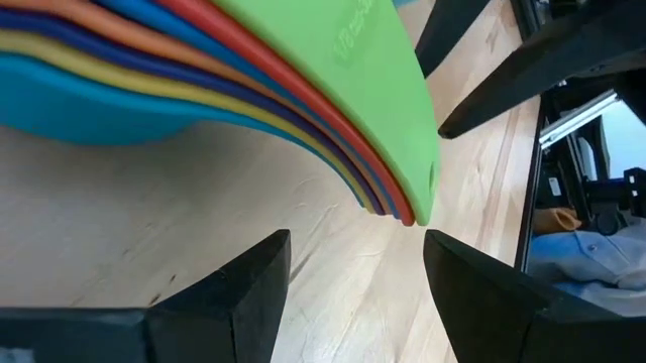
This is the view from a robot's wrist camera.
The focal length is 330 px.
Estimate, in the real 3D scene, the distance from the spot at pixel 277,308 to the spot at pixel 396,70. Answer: ~7.0 cm
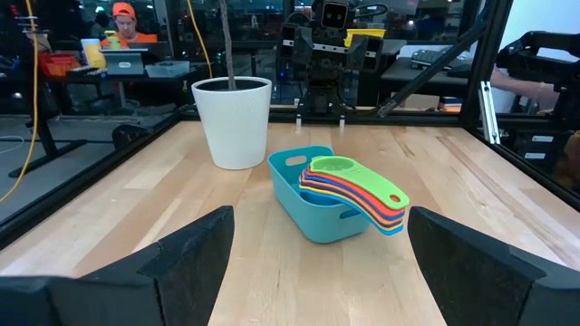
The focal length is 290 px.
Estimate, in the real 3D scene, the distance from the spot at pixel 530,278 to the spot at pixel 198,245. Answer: ~7.4 cm
